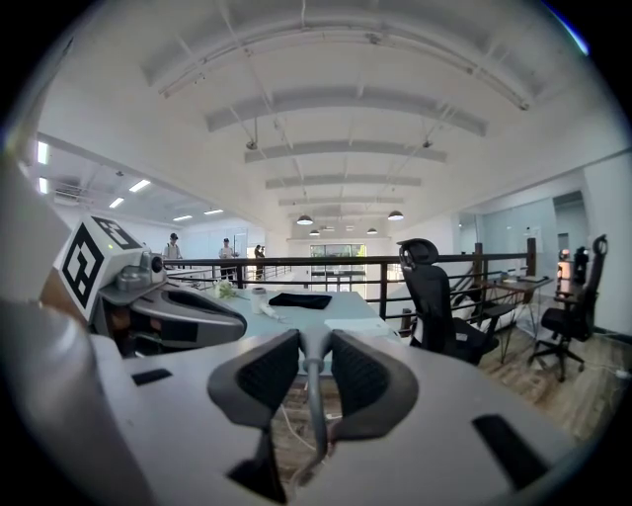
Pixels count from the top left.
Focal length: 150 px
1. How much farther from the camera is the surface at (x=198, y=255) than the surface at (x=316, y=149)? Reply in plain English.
I'd say 1.99 meters.
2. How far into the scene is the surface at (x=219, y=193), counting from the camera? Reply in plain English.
Depth: 3.09 meters.
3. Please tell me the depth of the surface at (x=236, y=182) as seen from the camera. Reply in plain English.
Approximately 3.60 meters.
